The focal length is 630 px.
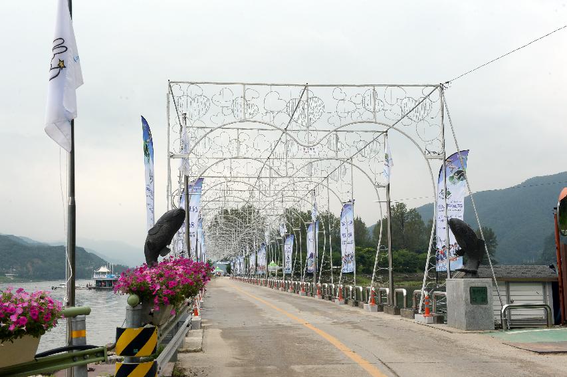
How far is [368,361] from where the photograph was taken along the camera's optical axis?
11.7 metres

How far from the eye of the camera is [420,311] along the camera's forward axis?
2039cm

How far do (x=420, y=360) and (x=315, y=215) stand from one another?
102 feet

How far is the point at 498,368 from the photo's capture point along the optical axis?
10.9 m

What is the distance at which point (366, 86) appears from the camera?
73.4 feet

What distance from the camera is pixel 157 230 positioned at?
14.0 metres

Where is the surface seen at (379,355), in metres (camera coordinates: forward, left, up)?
(12.45, -1.89, -3.27)

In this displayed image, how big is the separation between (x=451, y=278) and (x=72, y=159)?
1188 centimetres

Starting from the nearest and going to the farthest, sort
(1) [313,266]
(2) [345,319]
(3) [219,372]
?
(3) [219,372], (2) [345,319], (1) [313,266]

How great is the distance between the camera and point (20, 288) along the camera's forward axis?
567 cm

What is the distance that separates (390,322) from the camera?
20.2 meters

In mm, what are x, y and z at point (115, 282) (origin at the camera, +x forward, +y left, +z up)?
(9547, 2529, -1419)

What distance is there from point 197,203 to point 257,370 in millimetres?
18830

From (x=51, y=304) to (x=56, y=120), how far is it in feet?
12.5

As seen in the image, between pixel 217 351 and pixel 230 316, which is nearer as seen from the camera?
pixel 217 351

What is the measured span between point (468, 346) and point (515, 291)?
9920 millimetres

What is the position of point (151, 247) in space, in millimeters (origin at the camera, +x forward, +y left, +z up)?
(13789, 2859, -1271)

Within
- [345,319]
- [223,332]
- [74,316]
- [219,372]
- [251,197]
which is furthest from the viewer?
[251,197]

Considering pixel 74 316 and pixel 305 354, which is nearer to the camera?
pixel 74 316

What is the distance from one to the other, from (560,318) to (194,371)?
629 inches

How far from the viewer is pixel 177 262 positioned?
11562 millimetres

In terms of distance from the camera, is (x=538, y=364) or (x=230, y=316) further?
(x=230, y=316)

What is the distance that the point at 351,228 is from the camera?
1286 inches
